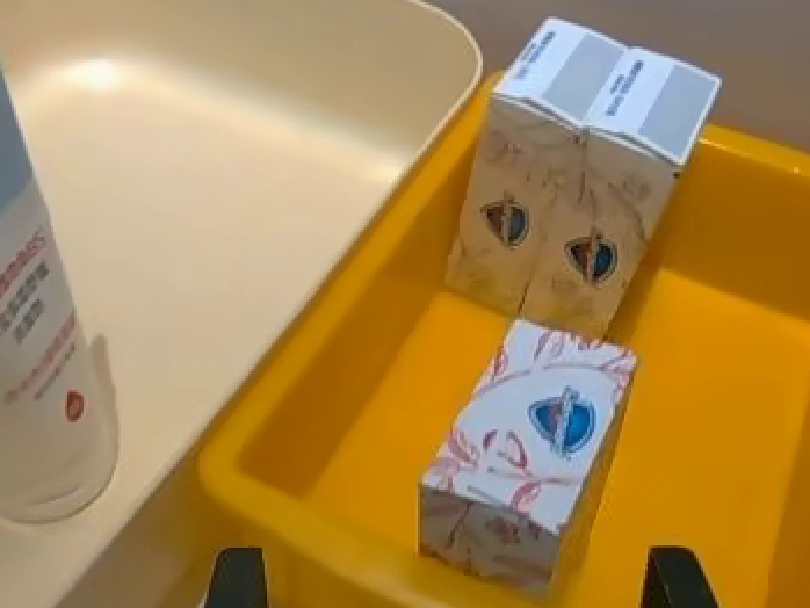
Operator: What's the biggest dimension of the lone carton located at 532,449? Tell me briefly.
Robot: Roughly 67 mm.
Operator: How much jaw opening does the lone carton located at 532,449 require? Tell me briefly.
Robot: 37 mm or so.
